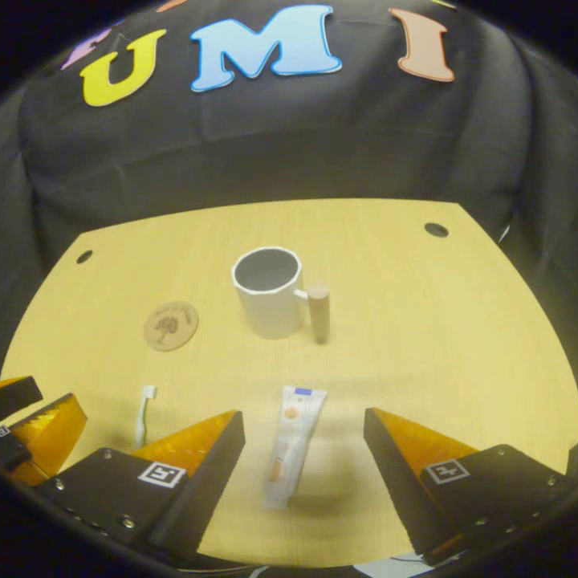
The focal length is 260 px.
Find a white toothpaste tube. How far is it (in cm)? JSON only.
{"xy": [302, 400], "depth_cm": 26.2}
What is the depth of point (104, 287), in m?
0.401
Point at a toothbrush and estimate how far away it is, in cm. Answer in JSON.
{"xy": [148, 388], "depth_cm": 27.4}
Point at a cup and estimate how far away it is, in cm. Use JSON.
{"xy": [266, 270], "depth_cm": 34.0}
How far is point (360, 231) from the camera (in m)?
0.494
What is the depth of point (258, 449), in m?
0.231
